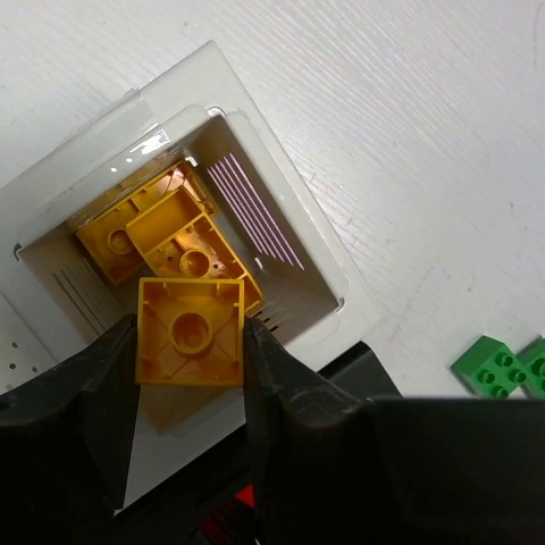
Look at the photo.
How much more forward travel do the fingers need to be level with the white bin near (x=309, y=254) in m? Format: JSON
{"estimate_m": 0.015}
Is the target, the white bin near (x=309, y=254), left or right of where the fingers are? Format: JSON
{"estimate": "right"}
Distance from the end of the fingers to the yellow brick near (x=190, y=332), please. (Unit: m) Format: JSON
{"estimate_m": 0.006}
